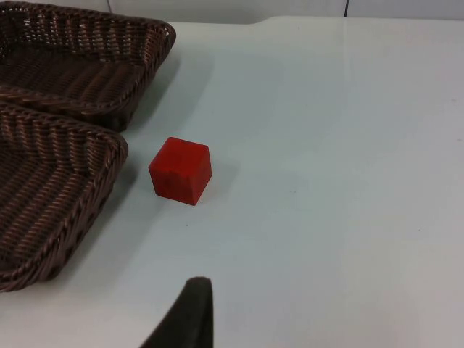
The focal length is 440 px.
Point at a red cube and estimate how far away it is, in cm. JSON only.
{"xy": [181, 173], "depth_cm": 45.4}
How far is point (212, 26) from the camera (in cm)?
71.8
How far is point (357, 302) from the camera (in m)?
0.41
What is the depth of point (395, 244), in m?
0.44
